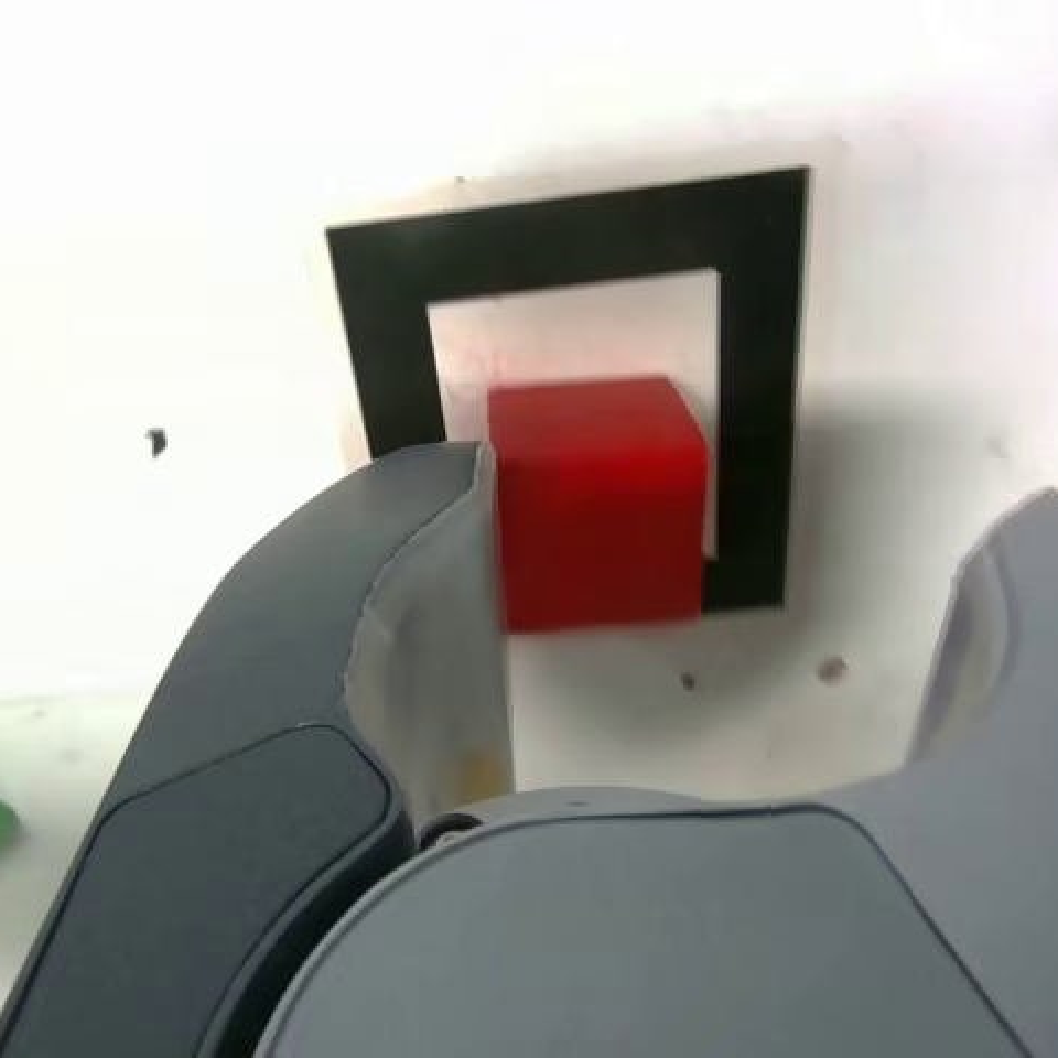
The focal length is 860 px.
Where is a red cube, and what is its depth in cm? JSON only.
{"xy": [605, 461], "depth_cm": 15.5}
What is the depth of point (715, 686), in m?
0.234
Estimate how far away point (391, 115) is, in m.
0.164
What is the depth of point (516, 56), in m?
0.159
